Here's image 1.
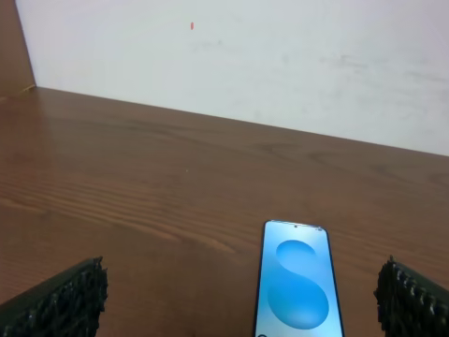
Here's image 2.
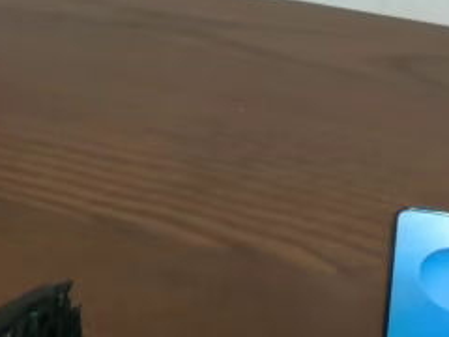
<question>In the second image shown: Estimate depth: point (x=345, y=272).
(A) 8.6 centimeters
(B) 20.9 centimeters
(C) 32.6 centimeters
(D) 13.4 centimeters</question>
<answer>C</answer>
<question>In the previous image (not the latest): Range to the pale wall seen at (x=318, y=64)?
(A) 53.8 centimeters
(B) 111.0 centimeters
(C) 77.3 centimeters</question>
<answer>A</answer>
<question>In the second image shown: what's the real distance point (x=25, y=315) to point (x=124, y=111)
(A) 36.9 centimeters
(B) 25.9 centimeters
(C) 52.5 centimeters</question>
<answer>A</answer>
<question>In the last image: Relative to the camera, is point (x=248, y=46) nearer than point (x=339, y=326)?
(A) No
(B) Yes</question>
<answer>A</answer>
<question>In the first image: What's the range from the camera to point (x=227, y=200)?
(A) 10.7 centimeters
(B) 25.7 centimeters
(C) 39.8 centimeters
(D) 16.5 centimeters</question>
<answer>C</answer>
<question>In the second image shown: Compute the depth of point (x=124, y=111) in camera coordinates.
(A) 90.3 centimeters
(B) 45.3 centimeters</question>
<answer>B</answer>
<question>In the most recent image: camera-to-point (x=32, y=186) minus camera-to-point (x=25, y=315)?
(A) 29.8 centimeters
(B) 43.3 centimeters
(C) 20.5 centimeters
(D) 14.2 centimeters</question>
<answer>A</answer>
